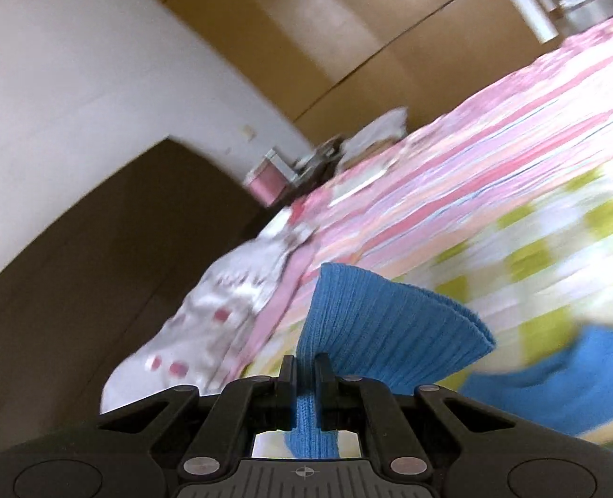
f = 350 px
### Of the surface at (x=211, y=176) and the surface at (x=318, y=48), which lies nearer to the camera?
surface at (x=211, y=176)

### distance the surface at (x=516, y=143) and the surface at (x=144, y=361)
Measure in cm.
86

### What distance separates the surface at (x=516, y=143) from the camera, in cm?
57

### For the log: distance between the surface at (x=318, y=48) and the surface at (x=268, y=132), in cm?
64

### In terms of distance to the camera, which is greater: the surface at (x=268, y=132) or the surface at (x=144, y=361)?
surface at (x=268, y=132)

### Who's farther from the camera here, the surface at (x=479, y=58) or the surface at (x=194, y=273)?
surface at (x=479, y=58)

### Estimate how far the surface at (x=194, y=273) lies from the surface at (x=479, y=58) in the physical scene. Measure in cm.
192

